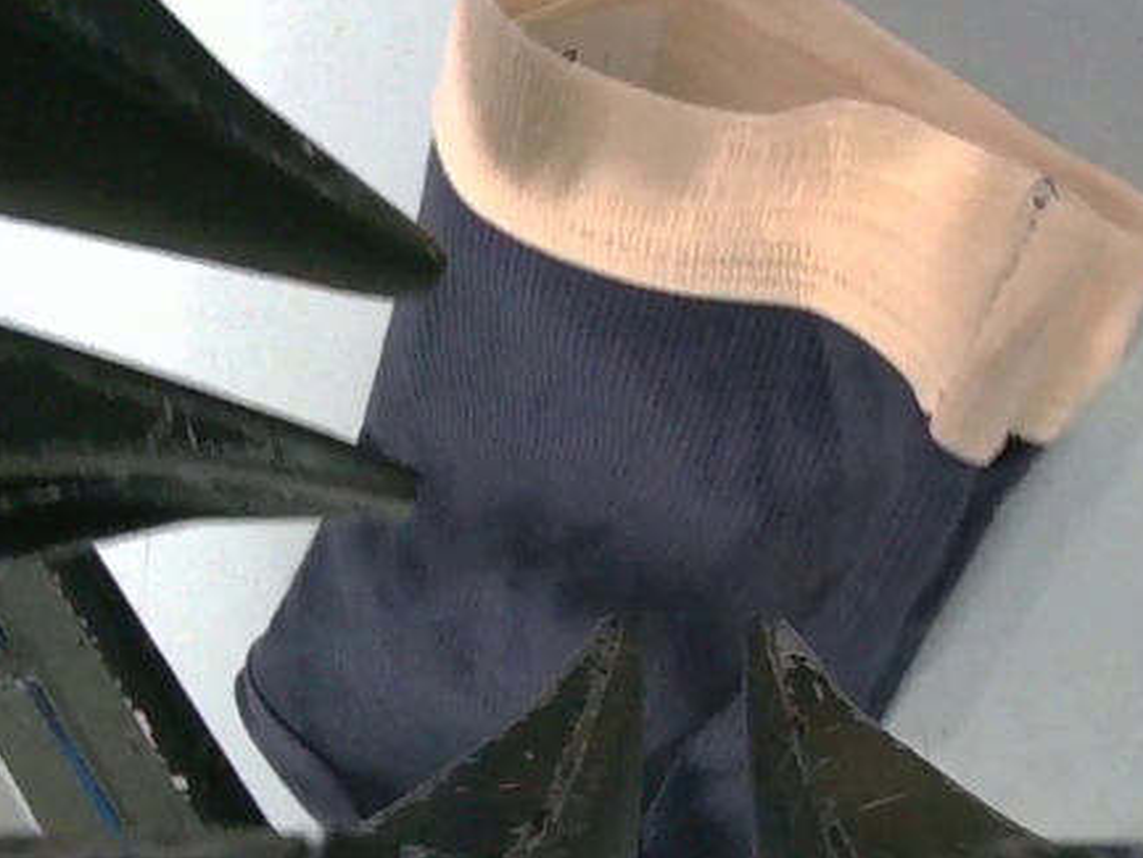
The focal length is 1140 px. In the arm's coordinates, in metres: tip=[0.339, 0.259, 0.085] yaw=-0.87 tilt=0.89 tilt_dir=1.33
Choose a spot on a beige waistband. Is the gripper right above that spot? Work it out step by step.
Beige waistband: at (700, 133)
Going straight down, the gripper lands at: (881, 555)
Error right in the image ≈ -0.019 m
Error up in the image ≈ 0.067 m
Image right, in the arm's axes = (cos(yaw), sin(yaw)) = (cos(-0.87), sin(-0.87)) = (0.645, -0.764)
Image up, in the arm's axes = (-sin(yaw), cos(yaw)) = (0.764, 0.645)
Move = error right × image right + error up × image up = -0.019 × (0.645, -0.764) + 0.067 × (0.764, 0.645) = (0.039, 0.058) m
New position = tip + move = (0.339, 0.259) + (0.039, 0.058) = (0.378, 0.317) m
Distance to move = √(0.039² + 0.058²) = 0.070 m
Lined up (within 0.02 m)? 0.070 ≥ 0.02, so no
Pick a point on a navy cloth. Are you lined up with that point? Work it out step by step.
Navy cloth: at (692, 476)
Going straight down, the gripper lands at: (881, 555)
Error right in the image ≈ -0.041 m
Error up in the image ≈ 0.009 m
Image right, in the arm's axes = (cos(yaw), sin(yaw)) = (cos(-0.87), sin(-0.87)) = (0.645, -0.764)
Image up, in the arm's axes = (-sin(yaw), cos(yaw)) = (0.764, 0.645)
Move = error right × image right + error up × image up = -0.041 × (0.645, -0.764) + 0.009 × (0.764, 0.645) = (-0.020, 0.037) m
New position = tip + move = (0.339, 0.259) + (-0.020, 0.037) = (0.319, 0.296) m
Distance to move = √((-0.020)² + 0.037²) = 0.042 m
Lined up (within 0.02 m)? 0.042 ≥ 0.02, so no
